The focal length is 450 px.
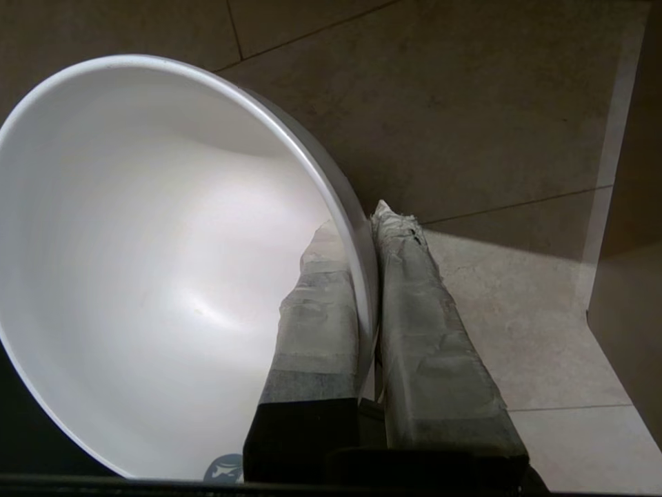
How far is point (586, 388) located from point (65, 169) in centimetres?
75.8

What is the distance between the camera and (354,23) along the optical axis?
2.227 ft

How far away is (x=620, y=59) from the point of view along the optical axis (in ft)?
1.903

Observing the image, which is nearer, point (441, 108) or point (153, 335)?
point (153, 335)

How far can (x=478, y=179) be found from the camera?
0.666 m

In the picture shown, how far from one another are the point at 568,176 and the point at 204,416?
2.056ft

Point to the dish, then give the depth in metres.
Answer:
(147, 276), 0.160 metres

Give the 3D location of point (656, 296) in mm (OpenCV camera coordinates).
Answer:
(292, 43, 398)

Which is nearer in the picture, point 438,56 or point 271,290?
point 271,290

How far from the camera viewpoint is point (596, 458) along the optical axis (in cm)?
69.3

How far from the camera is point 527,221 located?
656 mm

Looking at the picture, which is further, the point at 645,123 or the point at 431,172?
the point at 431,172

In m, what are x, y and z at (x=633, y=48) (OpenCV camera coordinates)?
(0.390, -0.257, 0.573)

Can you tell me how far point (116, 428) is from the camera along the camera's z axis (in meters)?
0.143

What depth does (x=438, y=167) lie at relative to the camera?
26.82 inches

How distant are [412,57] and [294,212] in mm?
592

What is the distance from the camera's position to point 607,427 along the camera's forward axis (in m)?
0.679

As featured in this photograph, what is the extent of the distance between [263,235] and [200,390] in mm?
59
